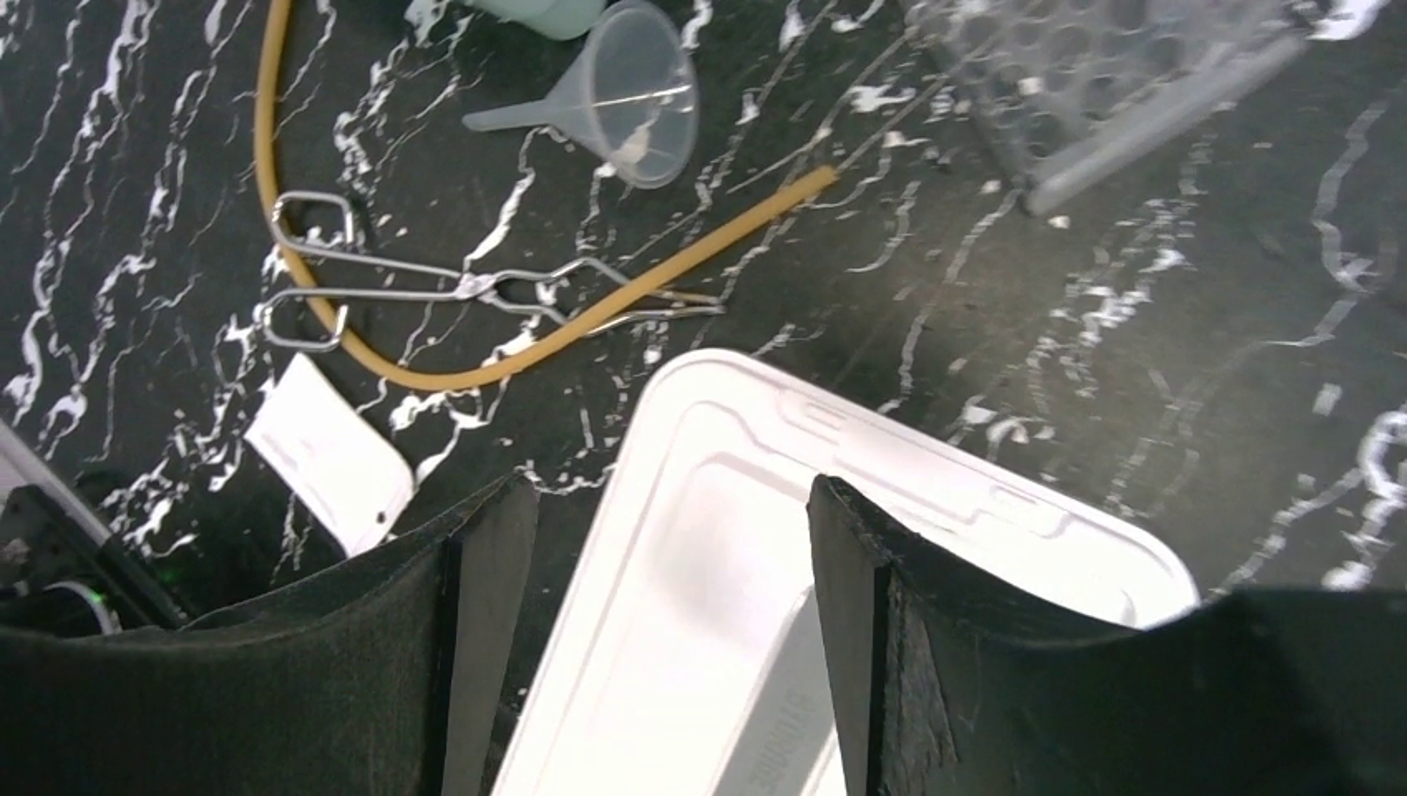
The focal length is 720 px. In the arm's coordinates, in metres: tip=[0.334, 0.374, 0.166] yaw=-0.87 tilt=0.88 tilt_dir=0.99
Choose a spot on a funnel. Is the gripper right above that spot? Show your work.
Funnel: at (623, 100)
Spot straight below the gripper: (796, 437)
Offset right in the image ~ -0.073 m
Offset up in the image ~ 0.139 m
Image right, in the arm's axes = (cos(yaw), sin(yaw)) = (cos(-0.87), sin(-0.87)) = (0.645, -0.764)
Image up, in the arm's axes = (-sin(yaw), cos(yaw)) = (0.764, 0.645)
Move = offset right * image right + offset up * image up = -0.073 * (0.645, -0.764) + 0.139 * (0.764, 0.645) = (0.059, 0.145) m
New position = tip + move = (0.334, 0.374) + (0.059, 0.145) = (0.393, 0.519) m
Distance to move = sqrt(0.059**2 + 0.145**2) = 0.157 m
Lined up (within 0.02 m)? 0.157 >= 0.02, so no
